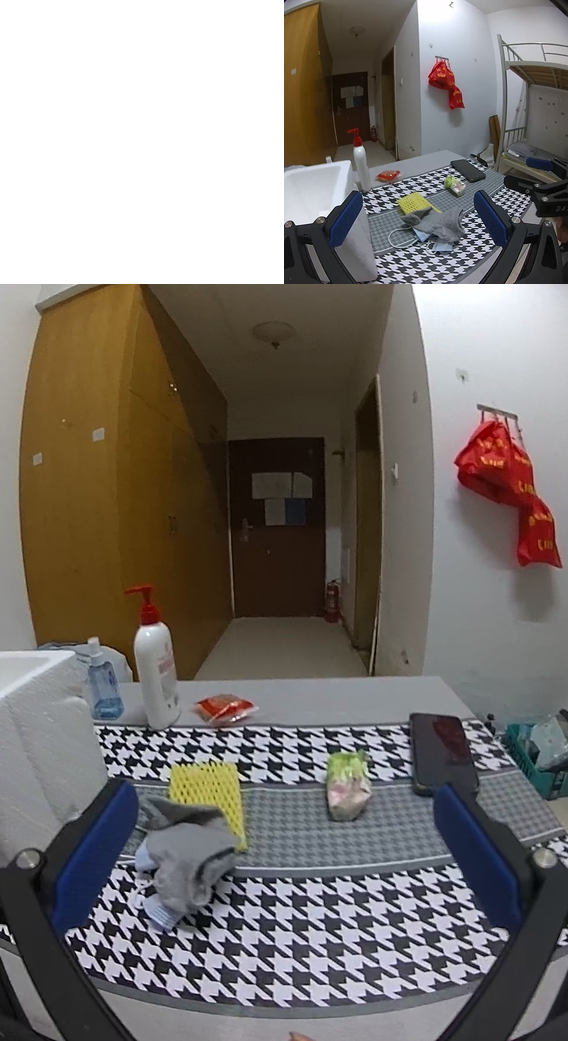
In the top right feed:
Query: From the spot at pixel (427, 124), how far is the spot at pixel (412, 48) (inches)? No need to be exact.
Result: about 39 inches
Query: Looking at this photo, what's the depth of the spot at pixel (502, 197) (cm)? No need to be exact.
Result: about 35 centimeters
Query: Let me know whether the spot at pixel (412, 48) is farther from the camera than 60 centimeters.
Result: yes
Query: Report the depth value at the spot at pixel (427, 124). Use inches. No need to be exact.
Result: about 60 inches
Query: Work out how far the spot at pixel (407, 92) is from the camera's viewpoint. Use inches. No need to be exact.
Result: about 65 inches
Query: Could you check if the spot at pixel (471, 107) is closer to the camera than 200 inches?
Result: yes
